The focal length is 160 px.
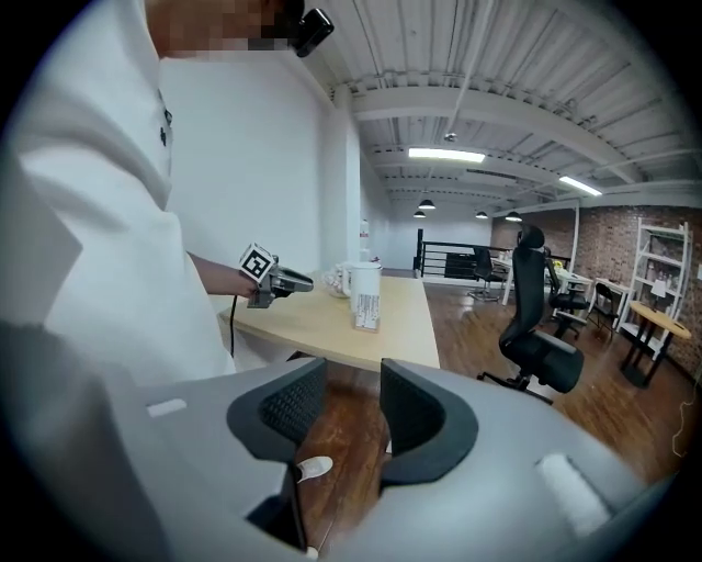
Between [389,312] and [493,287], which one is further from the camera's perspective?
[493,287]

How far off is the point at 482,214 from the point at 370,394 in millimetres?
5710

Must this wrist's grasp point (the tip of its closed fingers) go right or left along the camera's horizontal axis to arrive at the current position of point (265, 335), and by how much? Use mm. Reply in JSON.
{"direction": "left", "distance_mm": 340}

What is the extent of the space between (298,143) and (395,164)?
9.069 ft

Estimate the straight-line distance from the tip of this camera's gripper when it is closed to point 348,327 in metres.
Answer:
0.533

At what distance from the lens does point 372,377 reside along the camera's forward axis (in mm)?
1199

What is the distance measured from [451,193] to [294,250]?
5336 millimetres

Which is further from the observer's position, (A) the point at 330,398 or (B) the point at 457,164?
(B) the point at 457,164

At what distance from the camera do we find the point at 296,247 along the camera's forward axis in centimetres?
127.2

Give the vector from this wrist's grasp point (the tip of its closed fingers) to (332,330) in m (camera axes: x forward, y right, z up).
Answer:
(0.496, -0.070, -0.141)

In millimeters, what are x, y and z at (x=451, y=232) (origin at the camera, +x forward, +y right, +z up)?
(4705, 3087, 1483)

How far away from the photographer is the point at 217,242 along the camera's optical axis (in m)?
0.674

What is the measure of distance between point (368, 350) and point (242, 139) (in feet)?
4.025

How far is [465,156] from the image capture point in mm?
1744

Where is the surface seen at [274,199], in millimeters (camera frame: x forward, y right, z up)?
(992, -530, 537)

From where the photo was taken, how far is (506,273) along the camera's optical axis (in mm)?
2398

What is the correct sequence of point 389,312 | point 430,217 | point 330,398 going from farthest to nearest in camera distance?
point 430,217 > point 330,398 > point 389,312

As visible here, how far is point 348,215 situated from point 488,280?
256.8 cm

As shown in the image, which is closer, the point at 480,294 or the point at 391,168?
the point at 480,294

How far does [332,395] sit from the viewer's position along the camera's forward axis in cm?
103.7

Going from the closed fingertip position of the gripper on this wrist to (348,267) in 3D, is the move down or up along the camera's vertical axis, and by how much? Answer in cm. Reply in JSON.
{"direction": "up", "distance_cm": 11.0}

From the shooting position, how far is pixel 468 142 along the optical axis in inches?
80.54

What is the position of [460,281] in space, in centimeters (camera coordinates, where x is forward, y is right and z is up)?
(339.7, 241.9, -5.6)

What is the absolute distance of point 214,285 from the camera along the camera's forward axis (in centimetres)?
31.7

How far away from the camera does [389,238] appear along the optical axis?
5.271 meters

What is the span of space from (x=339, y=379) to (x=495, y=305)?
2.727 meters

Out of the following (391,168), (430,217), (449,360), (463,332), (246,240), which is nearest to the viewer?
(246,240)
